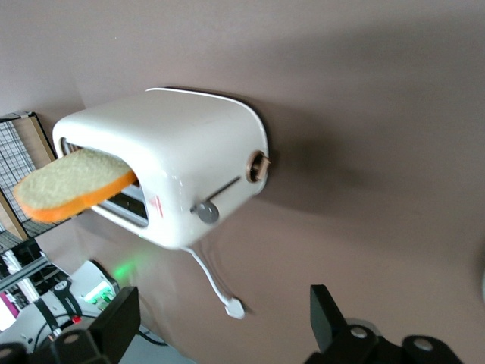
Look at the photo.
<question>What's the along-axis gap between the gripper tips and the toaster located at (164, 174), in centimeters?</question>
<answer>approximately 11.1 cm</answer>
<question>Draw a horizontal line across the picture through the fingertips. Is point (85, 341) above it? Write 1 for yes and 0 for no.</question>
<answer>0</answer>
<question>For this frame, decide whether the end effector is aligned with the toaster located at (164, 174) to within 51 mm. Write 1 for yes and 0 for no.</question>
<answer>0</answer>
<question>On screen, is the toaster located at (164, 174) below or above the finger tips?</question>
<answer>above</answer>
